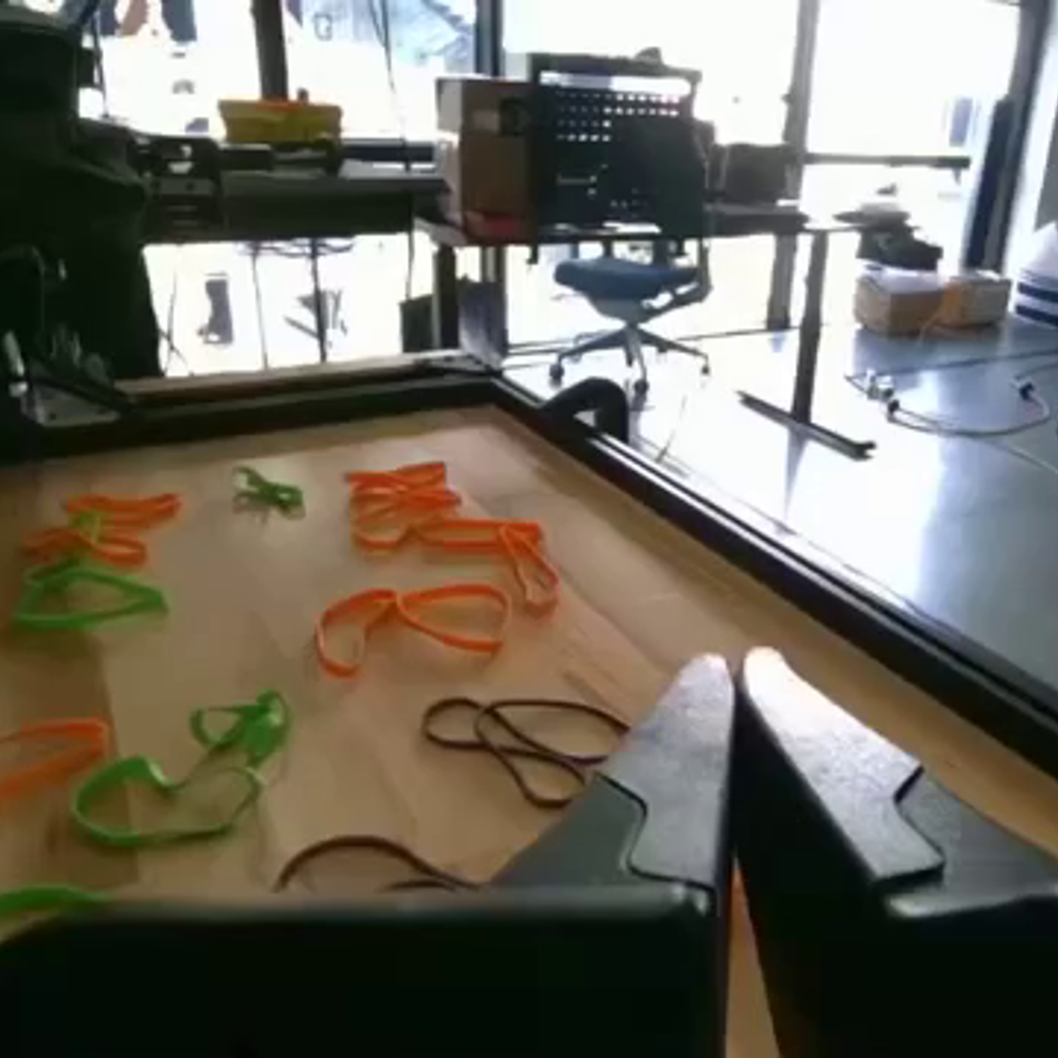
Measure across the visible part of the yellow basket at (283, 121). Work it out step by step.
True size ≈ 14.3 cm
Opposite edges: (224, 121), (339, 121)
Size in the image = 339 − 224 = 115 px
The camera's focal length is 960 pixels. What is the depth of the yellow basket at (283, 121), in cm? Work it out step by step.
Depth = focal length × true size ÷ size in the image = 960 × 14.3 ÷ 115 = 119.4 cm
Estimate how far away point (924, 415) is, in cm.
369.9
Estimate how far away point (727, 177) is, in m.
2.730
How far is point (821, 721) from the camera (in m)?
0.085
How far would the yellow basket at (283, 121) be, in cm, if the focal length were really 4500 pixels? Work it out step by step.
Depth = focal length × true size ÷ size in the image = 4500 × 14.3 ÷ 115 = 559.6 cm
